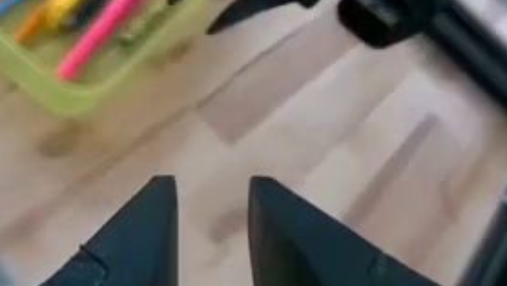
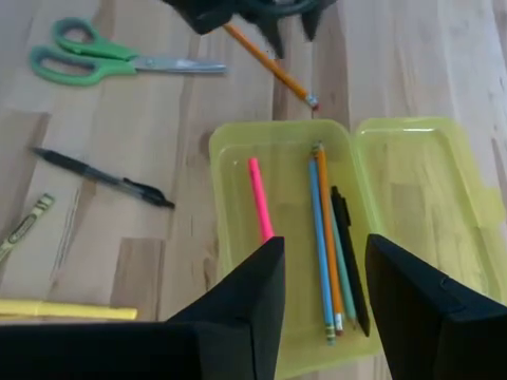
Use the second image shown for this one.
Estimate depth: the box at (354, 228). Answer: It's roughly 33 cm from the lens.
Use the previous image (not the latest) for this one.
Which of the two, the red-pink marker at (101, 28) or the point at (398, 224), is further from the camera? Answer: The point at (398, 224), I'd say.
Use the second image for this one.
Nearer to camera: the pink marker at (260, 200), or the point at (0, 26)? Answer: The closer one is the pink marker at (260, 200).
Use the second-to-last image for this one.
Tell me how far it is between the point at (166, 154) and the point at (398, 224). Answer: approx 19 cm
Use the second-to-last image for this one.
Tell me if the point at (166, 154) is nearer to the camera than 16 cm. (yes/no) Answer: No.
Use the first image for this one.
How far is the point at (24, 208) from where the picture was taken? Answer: Roughly 32 cm.
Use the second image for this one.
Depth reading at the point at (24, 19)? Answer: Roughly 39 cm from the viewpoint.
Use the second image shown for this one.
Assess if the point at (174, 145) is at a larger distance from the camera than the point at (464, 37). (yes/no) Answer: No.
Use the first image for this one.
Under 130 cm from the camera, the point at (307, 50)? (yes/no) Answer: Yes.
